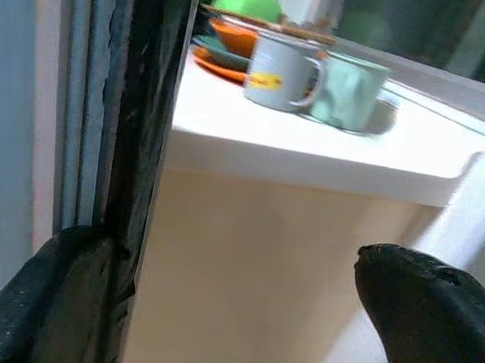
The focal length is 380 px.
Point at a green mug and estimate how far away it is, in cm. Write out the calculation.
Position in the image: (346, 99)
Opposite edges: (338, 126), (360, 59)
Apparent size = sqrt((360 - 338)**2 + (126 - 59)**2) = 71 px
Physical size ~ 7.6 cm
Distance = focal length * physical size / apparent size = 380 * 7.6 / 71 = 40.7 cm
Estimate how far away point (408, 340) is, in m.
0.08
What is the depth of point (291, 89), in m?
0.45
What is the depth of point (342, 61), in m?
0.43
